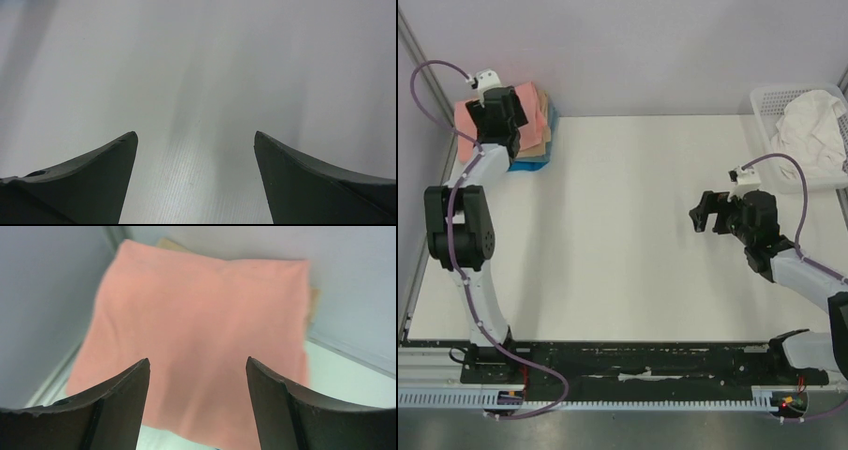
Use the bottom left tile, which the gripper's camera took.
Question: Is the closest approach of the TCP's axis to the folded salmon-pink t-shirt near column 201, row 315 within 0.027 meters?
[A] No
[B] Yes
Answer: [A] No

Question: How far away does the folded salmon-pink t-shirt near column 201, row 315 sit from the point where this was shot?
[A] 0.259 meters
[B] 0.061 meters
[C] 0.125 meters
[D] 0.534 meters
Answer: [A] 0.259 meters

